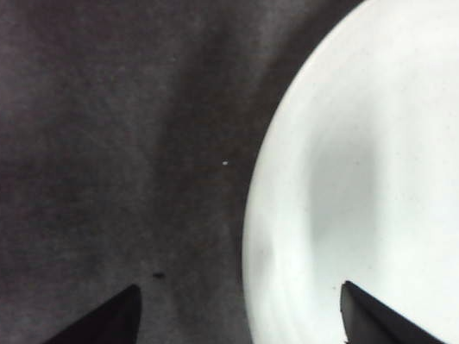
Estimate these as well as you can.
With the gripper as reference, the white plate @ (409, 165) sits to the right.
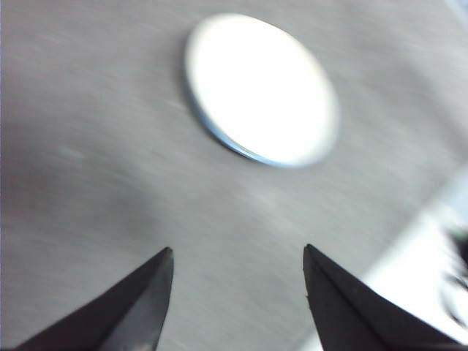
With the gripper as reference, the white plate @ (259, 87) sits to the right.
